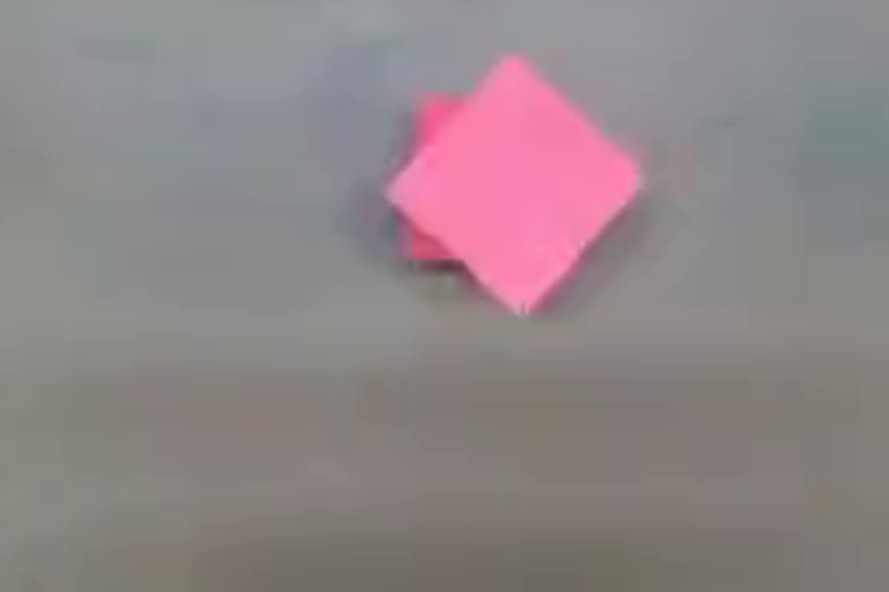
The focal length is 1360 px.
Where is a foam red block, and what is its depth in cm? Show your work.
Location: (519, 183)
Edges: (454, 257), (578, 114)
Span in the image = sqrt((578 - 454)^2 + (257 - 114)^2) = 189 px
True span: about 6.0 cm
Depth = focal length * true span / span in the image = 1360 * 6.0 / 189 = 43.2 cm
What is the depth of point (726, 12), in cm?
54.5
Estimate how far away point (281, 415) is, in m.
0.56
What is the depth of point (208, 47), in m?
0.54
